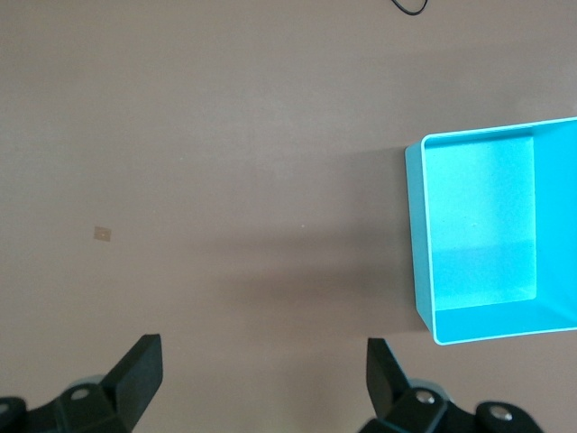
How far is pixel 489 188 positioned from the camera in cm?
60.5

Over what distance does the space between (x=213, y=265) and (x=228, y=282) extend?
0.041 metres

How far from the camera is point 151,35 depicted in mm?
572

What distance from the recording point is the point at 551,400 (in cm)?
65.7

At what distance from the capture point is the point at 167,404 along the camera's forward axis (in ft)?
2.144

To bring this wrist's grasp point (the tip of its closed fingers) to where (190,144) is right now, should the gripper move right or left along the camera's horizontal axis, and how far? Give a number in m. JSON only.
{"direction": "left", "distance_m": 0.160}

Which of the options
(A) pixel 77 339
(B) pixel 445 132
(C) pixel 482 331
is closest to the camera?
(C) pixel 482 331

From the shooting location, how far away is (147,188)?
603 millimetres

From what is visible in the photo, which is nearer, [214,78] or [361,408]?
[214,78]

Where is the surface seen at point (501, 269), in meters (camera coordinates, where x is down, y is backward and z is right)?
(0.093, -0.624, 0.381)

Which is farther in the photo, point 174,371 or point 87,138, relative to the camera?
point 174,371

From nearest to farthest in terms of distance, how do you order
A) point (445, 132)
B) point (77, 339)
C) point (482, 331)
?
point (482, 331) → point (445, 132) → point (77, 339)

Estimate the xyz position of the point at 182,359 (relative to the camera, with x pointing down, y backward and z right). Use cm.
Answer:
(26.2, -64.2, -20.0)

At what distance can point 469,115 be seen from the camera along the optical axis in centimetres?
59.0

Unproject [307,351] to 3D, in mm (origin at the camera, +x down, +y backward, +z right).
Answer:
(246, -642, 32)

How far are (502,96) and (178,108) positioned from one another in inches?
21.66

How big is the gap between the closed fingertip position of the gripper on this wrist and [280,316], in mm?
484

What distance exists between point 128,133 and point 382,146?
43.4cm

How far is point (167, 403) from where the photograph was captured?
2.143 feet

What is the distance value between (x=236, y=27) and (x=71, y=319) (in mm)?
592

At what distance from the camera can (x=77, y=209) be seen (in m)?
0.607

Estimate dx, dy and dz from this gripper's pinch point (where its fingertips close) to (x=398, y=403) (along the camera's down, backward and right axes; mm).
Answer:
(-4, 60, 43)

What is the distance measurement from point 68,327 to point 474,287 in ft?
2.447

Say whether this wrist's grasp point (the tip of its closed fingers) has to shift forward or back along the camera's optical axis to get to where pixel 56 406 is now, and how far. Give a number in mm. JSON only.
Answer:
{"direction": "back", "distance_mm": 63}

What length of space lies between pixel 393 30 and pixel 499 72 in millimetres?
193

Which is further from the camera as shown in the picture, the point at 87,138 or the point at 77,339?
the point at 77,339

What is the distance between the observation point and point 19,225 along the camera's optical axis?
2.001ft
